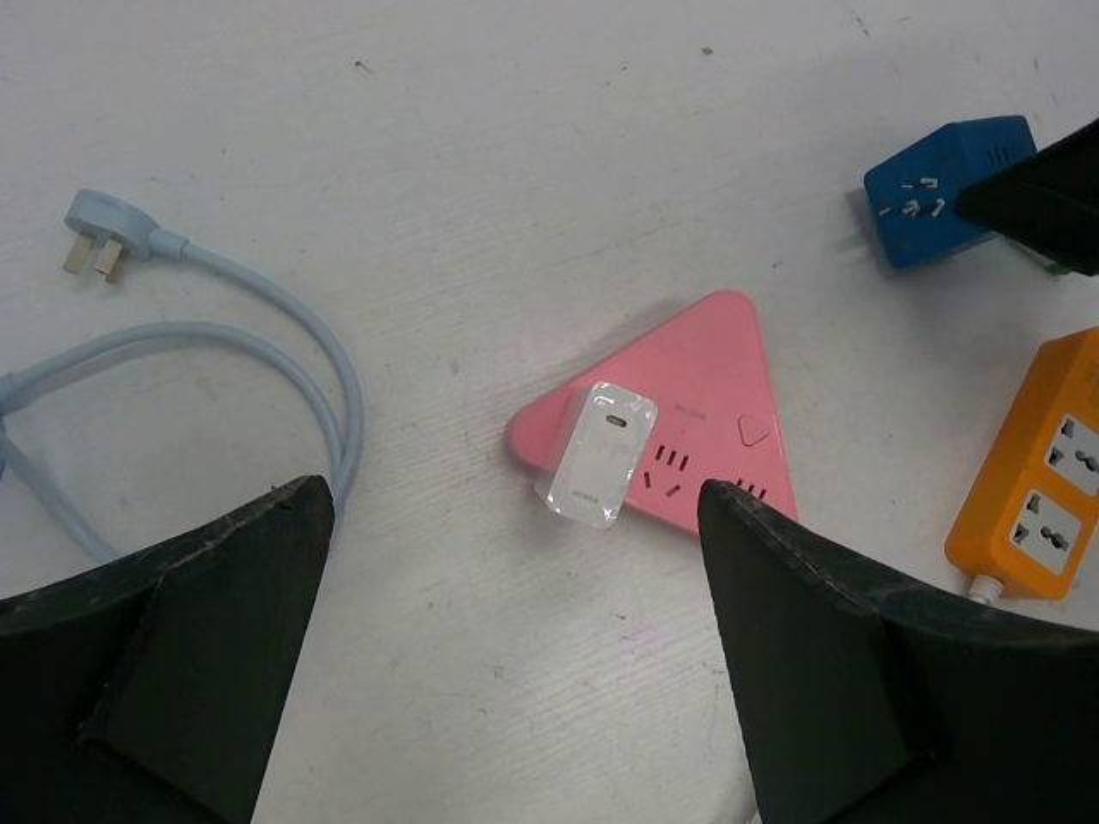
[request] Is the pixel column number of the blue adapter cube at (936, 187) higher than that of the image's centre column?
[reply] Yes
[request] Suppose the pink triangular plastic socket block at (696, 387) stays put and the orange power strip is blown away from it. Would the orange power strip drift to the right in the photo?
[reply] Yes
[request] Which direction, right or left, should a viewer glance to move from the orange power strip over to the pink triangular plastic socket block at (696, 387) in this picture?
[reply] Left
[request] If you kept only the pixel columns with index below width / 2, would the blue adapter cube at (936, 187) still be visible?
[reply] No
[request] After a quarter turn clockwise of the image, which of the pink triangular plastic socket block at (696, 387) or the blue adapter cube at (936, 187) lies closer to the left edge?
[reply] The pink triangular plastic socket block
